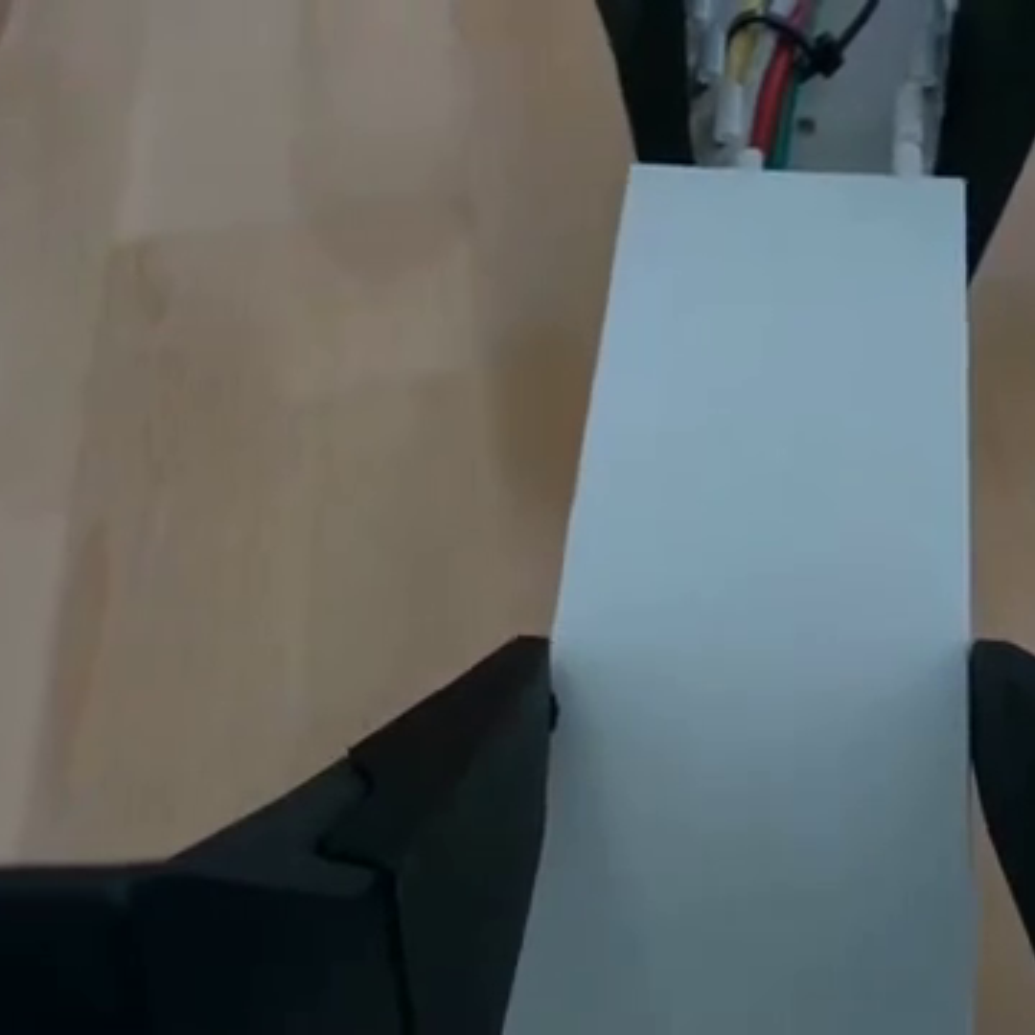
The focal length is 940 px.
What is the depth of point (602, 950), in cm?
10.1
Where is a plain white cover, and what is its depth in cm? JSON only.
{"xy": [754, 895], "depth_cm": 10.3}
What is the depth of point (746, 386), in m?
0.130
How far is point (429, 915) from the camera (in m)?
0.067
